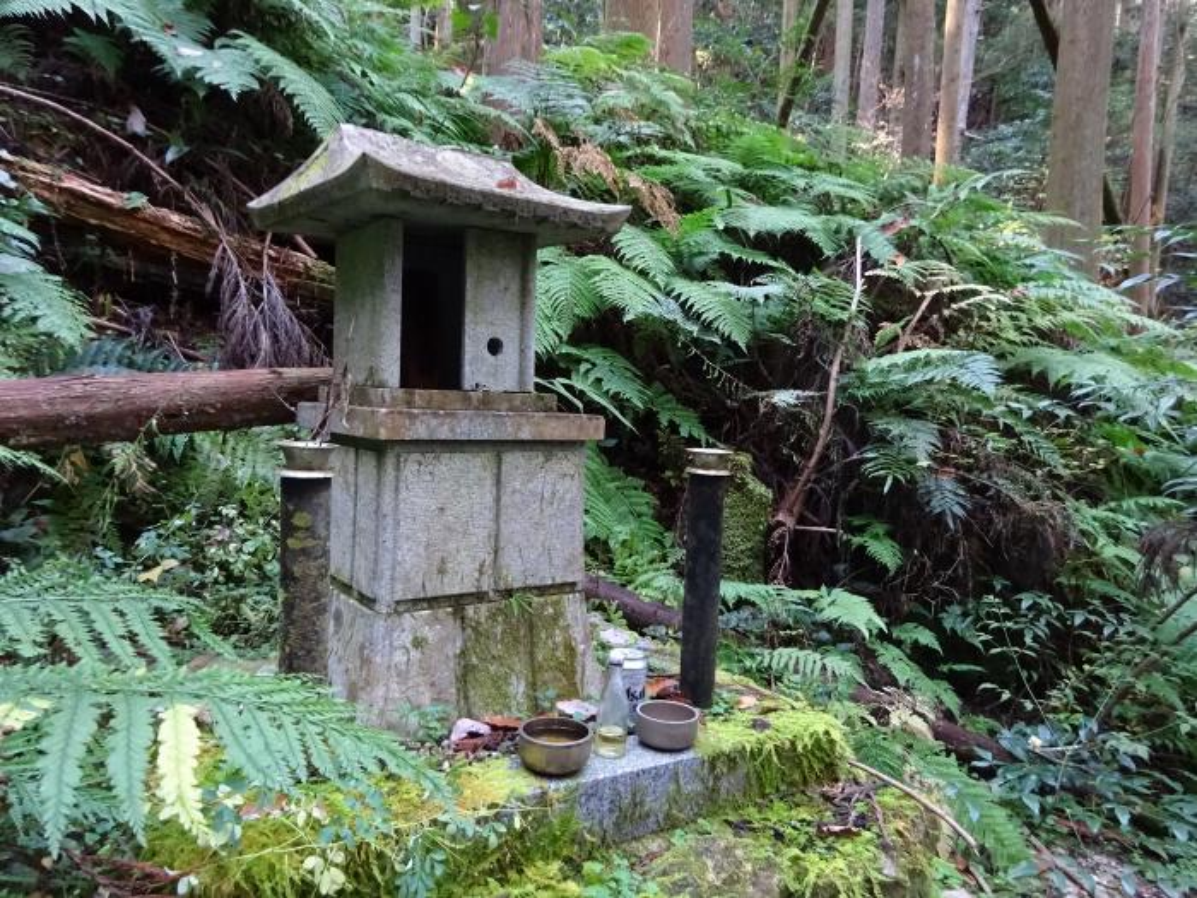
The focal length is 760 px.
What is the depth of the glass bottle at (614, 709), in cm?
241.6
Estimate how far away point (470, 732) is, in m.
2.371
